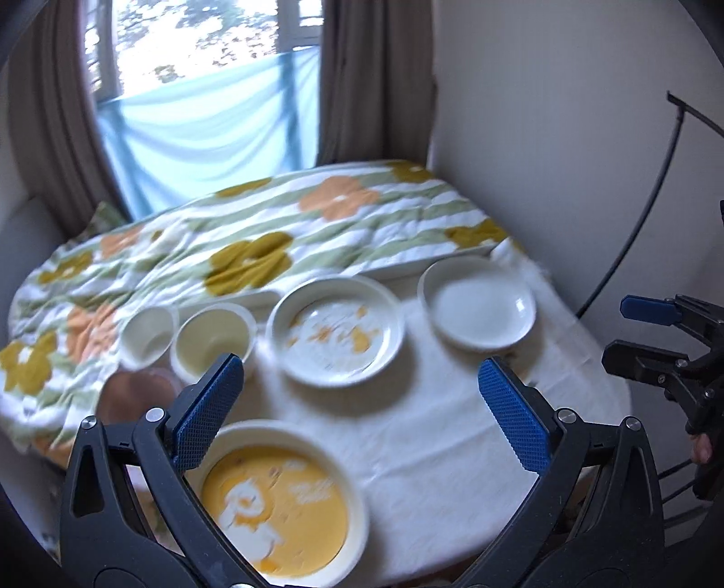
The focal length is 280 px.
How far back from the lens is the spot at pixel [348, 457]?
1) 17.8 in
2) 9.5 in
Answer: 2
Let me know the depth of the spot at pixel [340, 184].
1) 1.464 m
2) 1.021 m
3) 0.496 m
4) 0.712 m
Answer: 2
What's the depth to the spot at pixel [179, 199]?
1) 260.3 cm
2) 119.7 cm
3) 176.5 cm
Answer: 2
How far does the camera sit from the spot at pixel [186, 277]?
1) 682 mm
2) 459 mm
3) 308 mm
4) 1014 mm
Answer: 1
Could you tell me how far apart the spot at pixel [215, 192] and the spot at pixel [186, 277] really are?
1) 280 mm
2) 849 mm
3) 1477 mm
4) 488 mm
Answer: 4
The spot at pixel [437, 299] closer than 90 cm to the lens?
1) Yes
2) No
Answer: 1
